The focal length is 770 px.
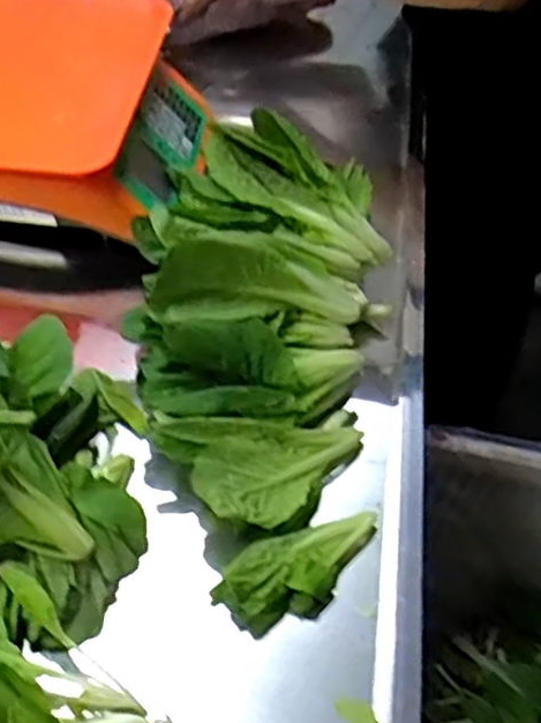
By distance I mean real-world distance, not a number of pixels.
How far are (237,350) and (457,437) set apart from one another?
323 mm

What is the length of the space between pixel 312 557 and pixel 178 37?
0.65 metres

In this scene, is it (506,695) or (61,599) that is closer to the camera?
(61,599)

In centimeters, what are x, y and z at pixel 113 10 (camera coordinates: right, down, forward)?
(-14.3, -31.8, 71.0)

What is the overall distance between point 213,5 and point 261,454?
59.0 cm

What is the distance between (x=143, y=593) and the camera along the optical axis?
1187mm

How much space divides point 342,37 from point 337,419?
23.02 inches

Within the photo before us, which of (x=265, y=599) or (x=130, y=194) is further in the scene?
(x=130, y=194)

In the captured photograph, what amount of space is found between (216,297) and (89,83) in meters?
0.26

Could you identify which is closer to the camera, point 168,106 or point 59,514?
point 59,514

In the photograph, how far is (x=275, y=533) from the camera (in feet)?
1.76

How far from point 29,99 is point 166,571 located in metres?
0.76

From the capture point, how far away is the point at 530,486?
776 mm

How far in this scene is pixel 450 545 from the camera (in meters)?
0.87

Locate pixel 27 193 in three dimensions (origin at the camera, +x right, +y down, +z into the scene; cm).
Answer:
(-21.0, -14.5, 66.1)

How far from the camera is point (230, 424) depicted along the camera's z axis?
537 mm

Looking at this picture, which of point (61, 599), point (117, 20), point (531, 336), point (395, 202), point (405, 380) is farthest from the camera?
point (531, 336)

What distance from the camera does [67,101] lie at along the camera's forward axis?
668mm

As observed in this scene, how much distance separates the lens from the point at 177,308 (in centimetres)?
55.2

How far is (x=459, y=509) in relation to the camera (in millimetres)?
830

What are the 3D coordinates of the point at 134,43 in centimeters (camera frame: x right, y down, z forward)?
(-12.4, -28.7, 70.5)

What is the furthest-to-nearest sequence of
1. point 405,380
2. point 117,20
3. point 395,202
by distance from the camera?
point 395,202 → point 117,20 → point 405,380

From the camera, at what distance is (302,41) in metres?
1.00
